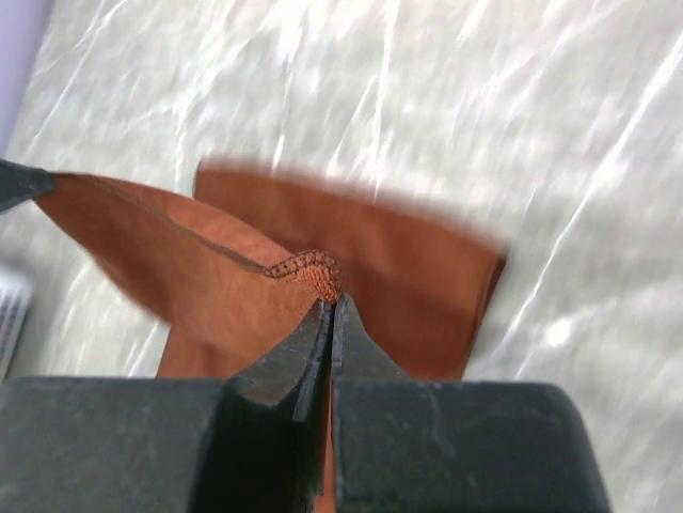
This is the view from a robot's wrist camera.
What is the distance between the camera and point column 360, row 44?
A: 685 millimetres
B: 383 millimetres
B
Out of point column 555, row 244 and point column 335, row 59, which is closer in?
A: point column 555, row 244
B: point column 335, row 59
A
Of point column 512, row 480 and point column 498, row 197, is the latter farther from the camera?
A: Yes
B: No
A
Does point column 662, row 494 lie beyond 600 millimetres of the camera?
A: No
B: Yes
A
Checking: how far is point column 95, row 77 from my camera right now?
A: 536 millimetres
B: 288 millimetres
A
